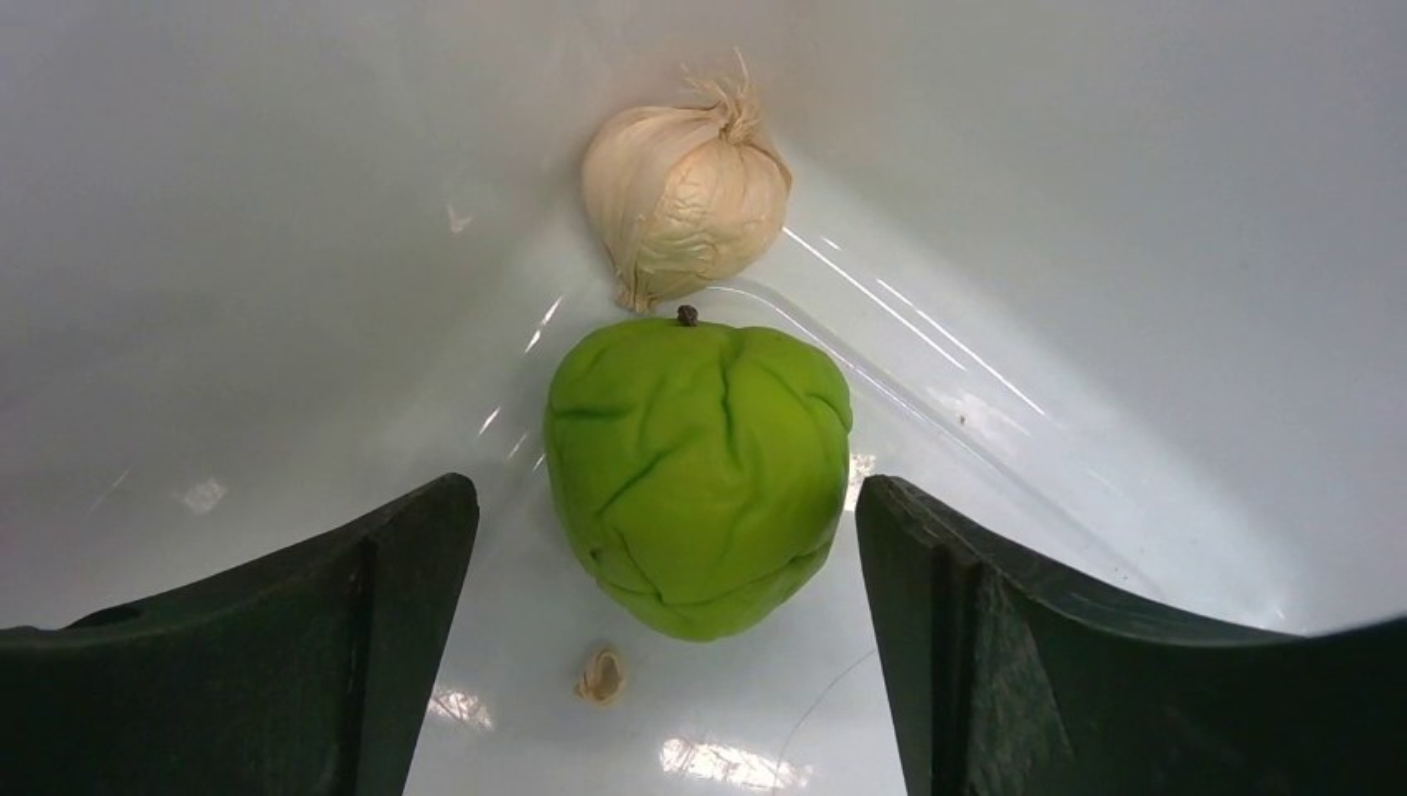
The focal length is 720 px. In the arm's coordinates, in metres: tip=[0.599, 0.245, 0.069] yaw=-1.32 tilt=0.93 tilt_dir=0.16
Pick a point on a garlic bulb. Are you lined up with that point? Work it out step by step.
Garlic bulb: at (686, 174)
Going straight down, the gripper lands at: (664, 488)
Offset right in the image ≈ 0.005 m
Offset up in the image ≈ 0.067 m
Image right, in the arm's axes = (cos(yaw), sin(yaw)) = (cos(-1.32), sin(-1.32)) = (0.248, -0.969)
Image up, in the arm's axes = (-sin(yaw), cos(yaw)) = (0.969, 0.248)
Move = offset right · image right + offset up · image up = 0.005 · (0.248, -0.969) + 0.067 · (0.969, 0.248) = (0.066, 0.012) m
Target = tip + move = (0.599, 0.245) + (0.066, 0.012) = (0.665, 0.257) m
Distance to move = √(0.066² + 0.012²) = 0.067 m
Lined up (within 0.02 m)? 0.067 ≥ 0.02, so no
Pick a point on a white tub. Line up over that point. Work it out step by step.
White tub: at (1087, 266)
Going straight down, the gripper lands at: (664, 488)
Offset right in the image ≈ 0.103 m
Offset up in the image ≈ 0.052 m
Image right, in the arm's axes = (cos(yaw), sin(yaw)) = (cos(-1.32), sin(-1.32)) = (0.248, -0.969)
Image up, in the arm's axes = (-sin(yaw), cos(yaw)) = (0.969, 0.248)
Move = offset right · image right + offset up · image up = 0.103 · (0.248, -0.969) + 0.052 · (0.969, 0.248) = (0.076, -0.087) m
Target = tip + move = (0.599, 0.245) + (0.076, -0.087) = (0.675, 0.158) m
Distance to move = √(0.076² + (-0.087)²) = 0.116 m
Already lined up (within 0.02 m)? 0.116 ≥ 0.02, so no
